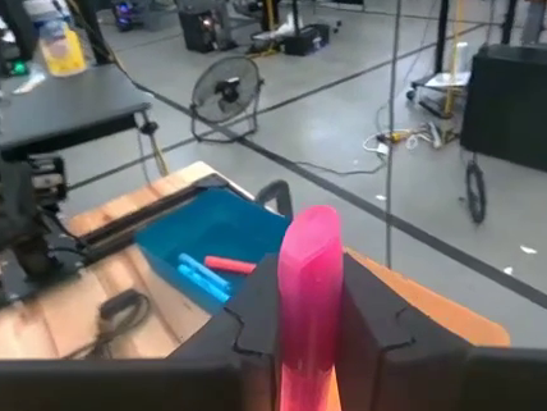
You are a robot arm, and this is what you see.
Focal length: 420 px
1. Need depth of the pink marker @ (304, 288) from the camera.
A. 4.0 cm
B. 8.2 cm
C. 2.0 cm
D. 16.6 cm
B.
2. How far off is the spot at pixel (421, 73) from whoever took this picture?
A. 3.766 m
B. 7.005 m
A.
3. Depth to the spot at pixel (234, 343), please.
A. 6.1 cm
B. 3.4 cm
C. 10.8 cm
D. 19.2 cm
A.
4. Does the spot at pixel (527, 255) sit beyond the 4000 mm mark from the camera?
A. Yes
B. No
B.
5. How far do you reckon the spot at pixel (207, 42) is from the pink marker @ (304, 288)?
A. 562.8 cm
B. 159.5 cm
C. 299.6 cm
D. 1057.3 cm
A.
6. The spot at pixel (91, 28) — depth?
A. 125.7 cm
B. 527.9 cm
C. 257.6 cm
A.
